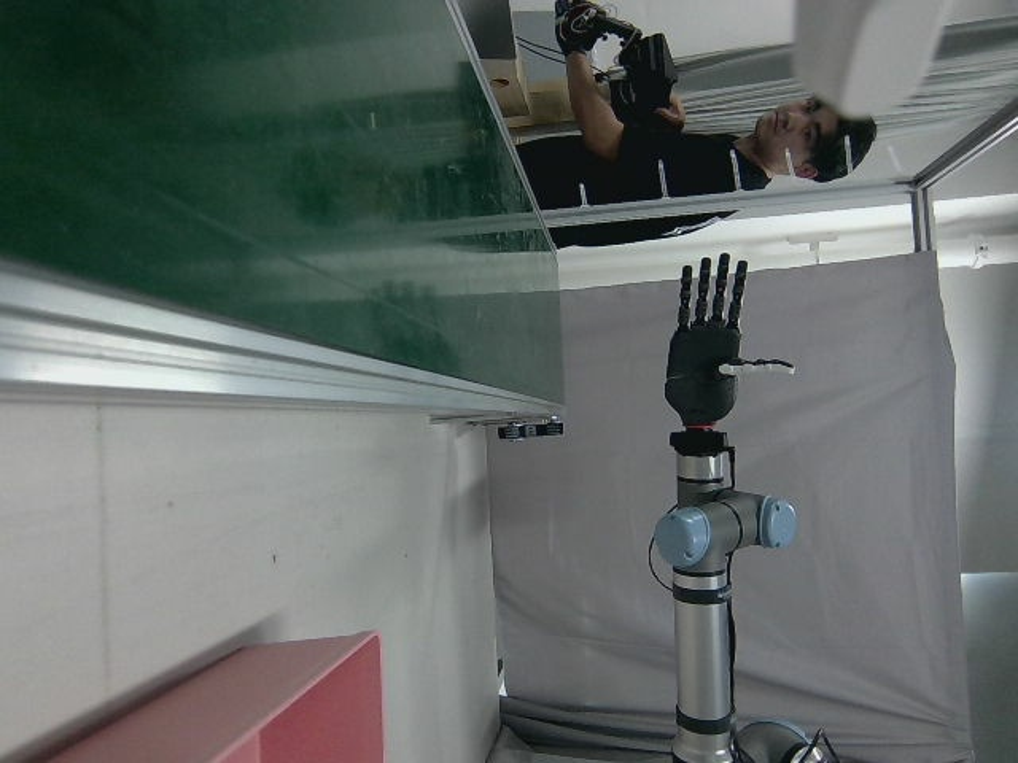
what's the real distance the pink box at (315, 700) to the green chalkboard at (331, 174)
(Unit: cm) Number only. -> 46.5
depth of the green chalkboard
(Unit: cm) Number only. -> 25.7
